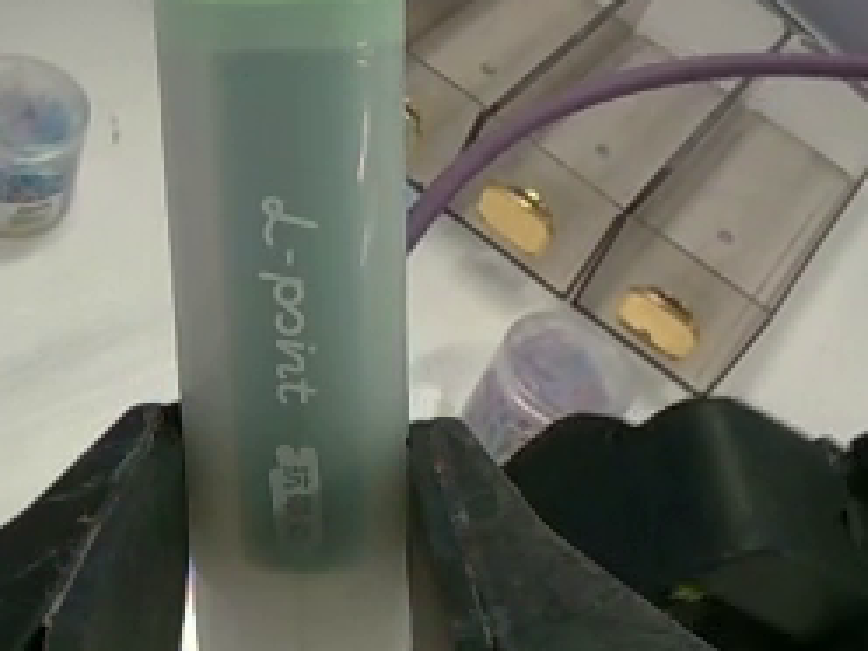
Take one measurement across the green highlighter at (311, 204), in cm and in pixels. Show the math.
Real span ≈ 2.2 cm
Endpoints: (171, 206), (402, 203)
Span in pixels = √((402 - 171)² + (206 - 203)²) = 231 px
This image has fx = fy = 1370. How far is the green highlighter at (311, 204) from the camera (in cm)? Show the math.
Distance = focal length · real span / span in pixels = 1370 · 2.2 / 231 = 13.0 cm
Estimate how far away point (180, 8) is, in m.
0.126
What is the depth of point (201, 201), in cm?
13.1
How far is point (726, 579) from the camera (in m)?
0.251
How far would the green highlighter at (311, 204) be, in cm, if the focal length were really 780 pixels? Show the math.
Distance = focal length · real span / span in pixels = 780 · 2.2 / 231 = 7.4 cm
